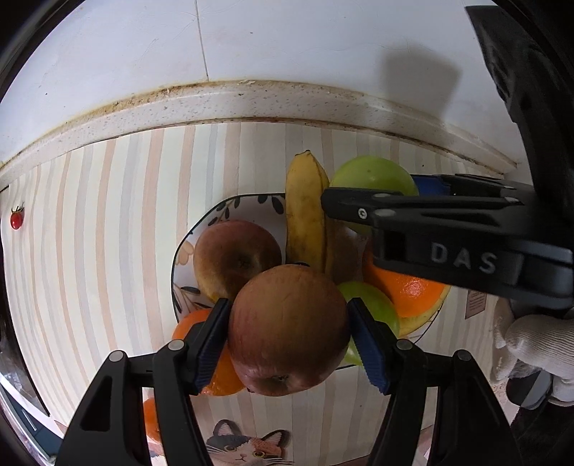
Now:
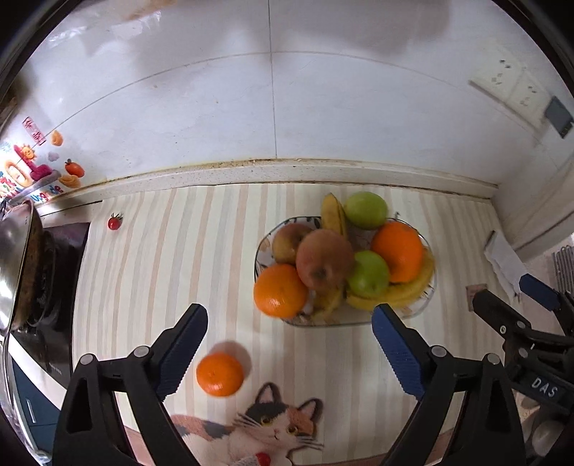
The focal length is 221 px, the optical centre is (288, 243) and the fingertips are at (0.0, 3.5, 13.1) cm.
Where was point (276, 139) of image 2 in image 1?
[204, 47]
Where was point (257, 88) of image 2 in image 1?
out of view
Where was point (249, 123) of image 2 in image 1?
[143, 26]
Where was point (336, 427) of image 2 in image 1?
[305, 448]
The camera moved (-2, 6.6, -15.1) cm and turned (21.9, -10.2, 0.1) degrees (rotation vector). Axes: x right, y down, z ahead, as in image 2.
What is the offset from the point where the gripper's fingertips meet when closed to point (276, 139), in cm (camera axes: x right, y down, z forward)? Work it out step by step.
Match in image 1: (204, 47)
Lens distortion: too large to triangulate
Depth ≈ 30.7 cm
Right of the camera ≈ -1.7 cm
Down from the camera ≈ -15.6 cm
From the fingertips = (right, down, depth) − fingertips = (-1.7, -15.6, 30.7) − (0.0, 3.5, 13.1) = (-1.7, -19.1, 17.6) cm
Between the fingers? no
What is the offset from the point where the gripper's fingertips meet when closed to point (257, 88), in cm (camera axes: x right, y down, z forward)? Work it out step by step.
Match in image 1: out of view, so can't triangulate
Depth ≈ 22.0 cm
Right of the camera ≈ -3.8 cm
Down from the camera ≈ -19.0 cm
From the fingertips = (right, down, depth) − fingertips = (-3.8, -19.0, 22.0) − (0.0, 3.5, 13.1) = (-3.8, -22.5, 8.9) cm
Between the fingers? no
